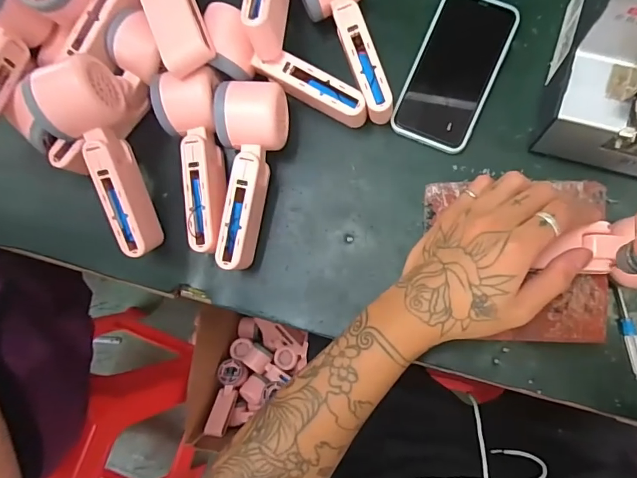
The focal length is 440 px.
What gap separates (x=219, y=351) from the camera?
1.022 m

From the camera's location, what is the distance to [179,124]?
0.419 metres

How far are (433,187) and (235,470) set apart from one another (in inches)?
10.74

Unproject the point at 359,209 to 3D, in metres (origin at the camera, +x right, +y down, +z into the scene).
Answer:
(0.041, -0.027, 0.422)

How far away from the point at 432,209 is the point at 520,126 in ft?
0.414

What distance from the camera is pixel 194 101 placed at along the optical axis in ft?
1.355

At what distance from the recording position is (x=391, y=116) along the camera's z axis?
41.7 centimetres

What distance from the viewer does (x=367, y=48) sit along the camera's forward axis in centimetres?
39.3

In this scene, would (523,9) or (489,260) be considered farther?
(523,9)

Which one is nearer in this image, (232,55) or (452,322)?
(452,322)

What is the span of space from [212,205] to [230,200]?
0.69 inches

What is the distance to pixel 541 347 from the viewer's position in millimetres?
368

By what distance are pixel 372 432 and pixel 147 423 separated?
0.852 meters

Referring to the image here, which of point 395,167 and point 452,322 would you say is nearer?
point 452,322

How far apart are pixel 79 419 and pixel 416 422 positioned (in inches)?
20.25

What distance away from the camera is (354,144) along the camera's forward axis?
0.430 metres

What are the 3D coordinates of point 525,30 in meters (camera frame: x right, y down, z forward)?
(0.195, -0.195, 0.406)

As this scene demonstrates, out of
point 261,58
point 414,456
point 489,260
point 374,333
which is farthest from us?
point 414,456

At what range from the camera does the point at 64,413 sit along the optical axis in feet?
2.250

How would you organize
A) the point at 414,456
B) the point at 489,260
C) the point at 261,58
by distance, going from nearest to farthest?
the point at 489,260
the point at 261,58
the point at 414,456

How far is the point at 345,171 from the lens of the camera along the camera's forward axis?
0.430 meters

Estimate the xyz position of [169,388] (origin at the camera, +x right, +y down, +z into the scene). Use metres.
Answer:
(-0.297, 0.305, 0.925)

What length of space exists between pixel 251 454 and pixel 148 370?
0.644 m
